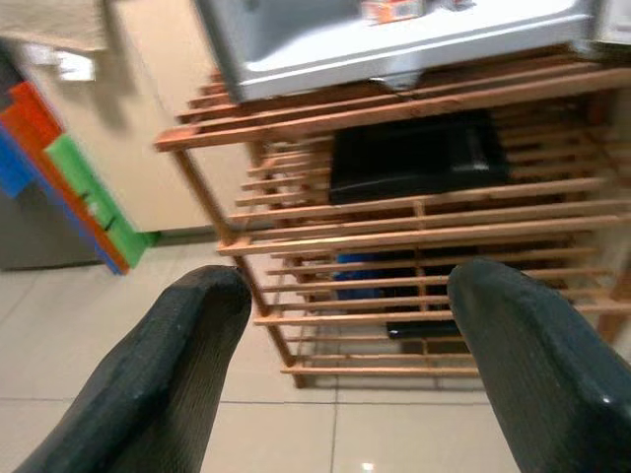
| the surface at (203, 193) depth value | 556 millimetres. |
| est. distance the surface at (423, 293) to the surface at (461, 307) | 656 millimetres. |
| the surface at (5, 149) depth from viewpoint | 1024 millimetres. |
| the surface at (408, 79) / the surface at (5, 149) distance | 1071 millimetres. |
